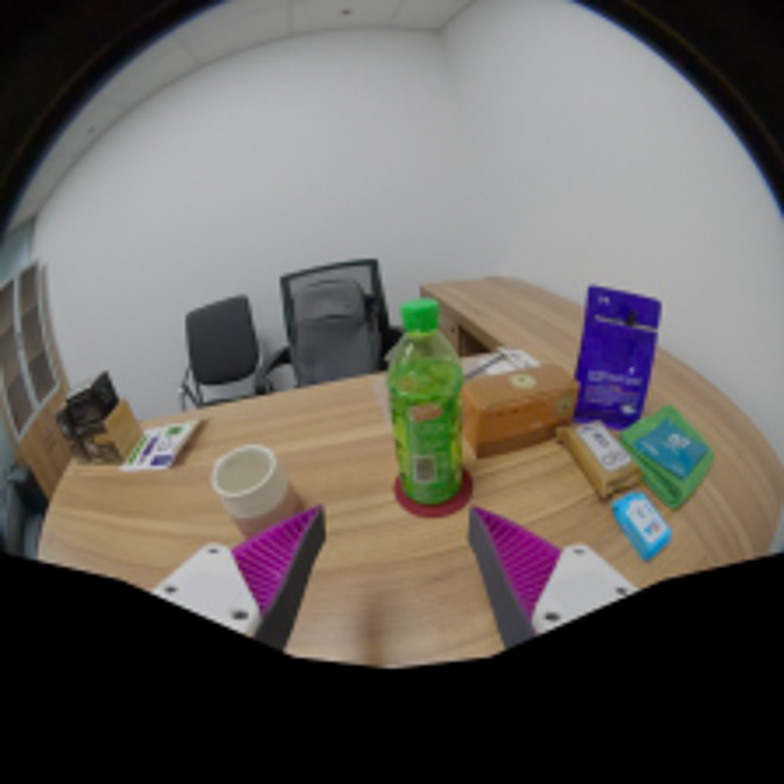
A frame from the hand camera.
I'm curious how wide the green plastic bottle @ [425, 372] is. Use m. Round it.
It measures about 0.06 m.
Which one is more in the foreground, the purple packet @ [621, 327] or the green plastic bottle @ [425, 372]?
The green plastic bottle is in front.
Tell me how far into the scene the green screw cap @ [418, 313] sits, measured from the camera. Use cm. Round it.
It's 22 cm away.
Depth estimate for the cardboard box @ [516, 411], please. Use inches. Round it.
Roughly 13 in from the viewpoint.
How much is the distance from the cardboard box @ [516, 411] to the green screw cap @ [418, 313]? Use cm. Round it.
Approximately 18 cm.
